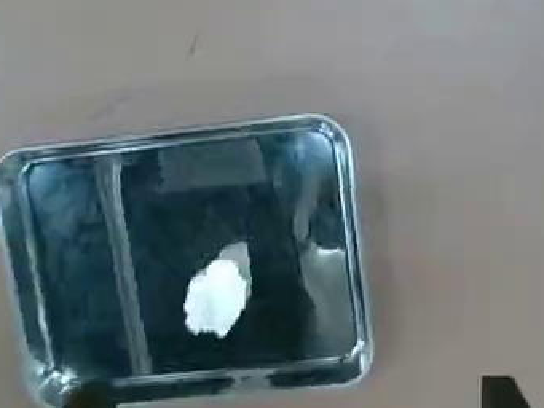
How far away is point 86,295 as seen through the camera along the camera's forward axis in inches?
19.52

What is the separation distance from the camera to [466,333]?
1.517ft

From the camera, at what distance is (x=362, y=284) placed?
463mm

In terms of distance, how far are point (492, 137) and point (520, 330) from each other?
0.149 meters

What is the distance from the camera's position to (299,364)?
1.575ft

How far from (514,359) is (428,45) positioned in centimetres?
24.6

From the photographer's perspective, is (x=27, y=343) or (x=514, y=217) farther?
(x=27, y=343)

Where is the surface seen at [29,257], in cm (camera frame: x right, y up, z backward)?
(-18.3, -4.0, -49.5)

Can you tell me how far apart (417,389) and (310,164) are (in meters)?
0.193

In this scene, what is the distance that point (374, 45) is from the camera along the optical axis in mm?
434

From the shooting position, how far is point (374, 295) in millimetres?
469

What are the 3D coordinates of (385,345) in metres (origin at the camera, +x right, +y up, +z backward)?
(0.088, -0.108, -0.474)

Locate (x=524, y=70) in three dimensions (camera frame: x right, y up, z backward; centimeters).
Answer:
(18.0, 9.5, -42.1)

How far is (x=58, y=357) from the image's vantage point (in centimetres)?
50.8

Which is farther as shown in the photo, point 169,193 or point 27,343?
point 27,343

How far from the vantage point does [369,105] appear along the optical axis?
17.42 inches

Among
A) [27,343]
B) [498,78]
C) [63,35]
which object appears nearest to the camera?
[498,78]

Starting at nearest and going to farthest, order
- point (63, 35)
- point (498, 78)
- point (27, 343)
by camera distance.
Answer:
point (498, 78) → point (63, 35) → point (27, 343)

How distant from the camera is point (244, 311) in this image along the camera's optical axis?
1.575 ft

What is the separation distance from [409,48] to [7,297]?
0.364 meters

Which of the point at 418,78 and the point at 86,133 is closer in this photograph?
the point at 418,78

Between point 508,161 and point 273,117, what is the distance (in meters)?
0.175

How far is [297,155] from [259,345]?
0.149 metres
